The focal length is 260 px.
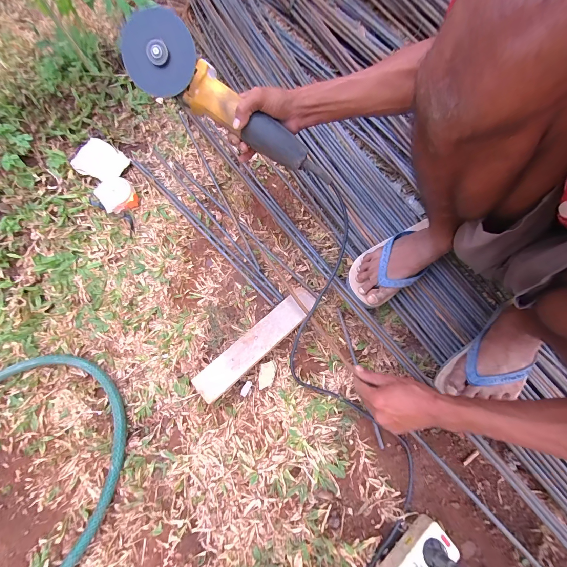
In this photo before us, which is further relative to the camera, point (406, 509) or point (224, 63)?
point (224, 63)

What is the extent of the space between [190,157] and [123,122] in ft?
0.701

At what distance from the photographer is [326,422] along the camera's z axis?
0.483 meters

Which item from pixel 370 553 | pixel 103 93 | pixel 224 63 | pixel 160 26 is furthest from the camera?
pixel 224 63

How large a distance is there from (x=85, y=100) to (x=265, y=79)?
51.8 centimetres

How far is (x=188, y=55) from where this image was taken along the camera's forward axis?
0.374m

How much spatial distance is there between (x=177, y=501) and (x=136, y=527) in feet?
0.271

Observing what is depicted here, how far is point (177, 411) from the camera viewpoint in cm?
51.7

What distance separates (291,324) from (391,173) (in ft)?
1.754

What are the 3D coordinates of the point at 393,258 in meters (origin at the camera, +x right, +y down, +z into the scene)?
(0.219, -0.049, 0.520)

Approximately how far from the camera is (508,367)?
1.444 feet

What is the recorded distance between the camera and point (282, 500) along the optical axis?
0.457 meters

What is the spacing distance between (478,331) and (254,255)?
1.583ft

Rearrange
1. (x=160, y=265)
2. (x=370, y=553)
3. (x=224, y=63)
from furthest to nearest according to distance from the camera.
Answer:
(x=224, y=63) > (x=160, y=265) > (x=370, y=553)

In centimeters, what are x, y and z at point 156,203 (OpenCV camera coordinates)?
(-30.5, -19.2, 62.7)

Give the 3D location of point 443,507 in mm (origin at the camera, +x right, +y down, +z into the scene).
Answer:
(273, 383, 448)

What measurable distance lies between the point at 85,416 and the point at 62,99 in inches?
32.21

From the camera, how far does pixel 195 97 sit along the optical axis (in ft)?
1.309

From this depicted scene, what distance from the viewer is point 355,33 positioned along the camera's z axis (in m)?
0.830

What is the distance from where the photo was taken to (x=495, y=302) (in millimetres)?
589

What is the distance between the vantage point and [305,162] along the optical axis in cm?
43.4

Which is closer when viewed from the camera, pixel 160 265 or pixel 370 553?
pixel 370 553

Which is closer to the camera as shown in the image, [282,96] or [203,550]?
[282,96]
